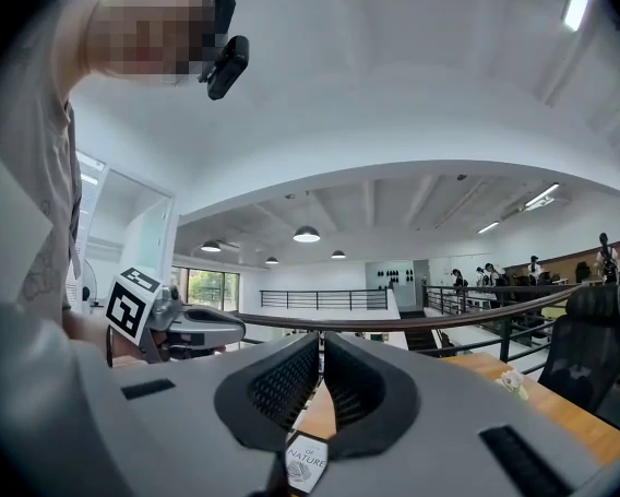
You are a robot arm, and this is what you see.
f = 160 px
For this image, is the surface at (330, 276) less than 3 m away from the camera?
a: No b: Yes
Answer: a
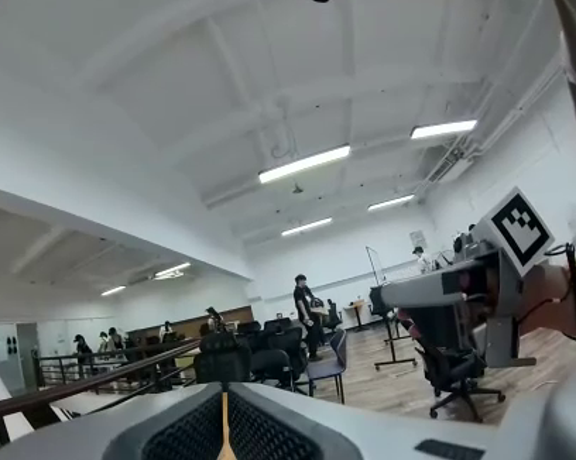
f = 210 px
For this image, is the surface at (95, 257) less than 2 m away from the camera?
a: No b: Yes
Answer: a
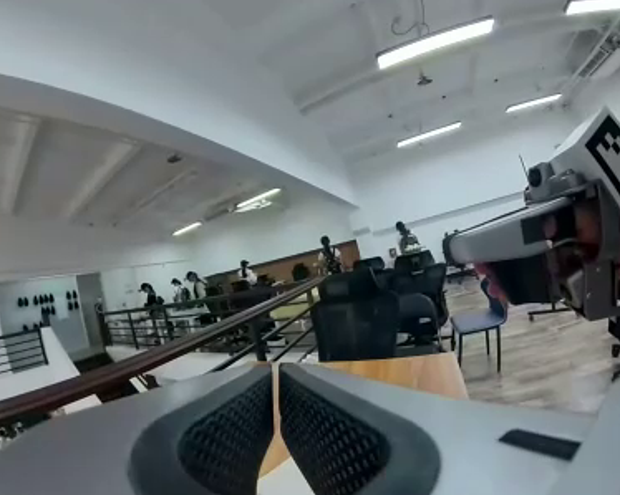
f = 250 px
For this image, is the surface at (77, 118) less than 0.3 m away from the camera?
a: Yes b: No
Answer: b
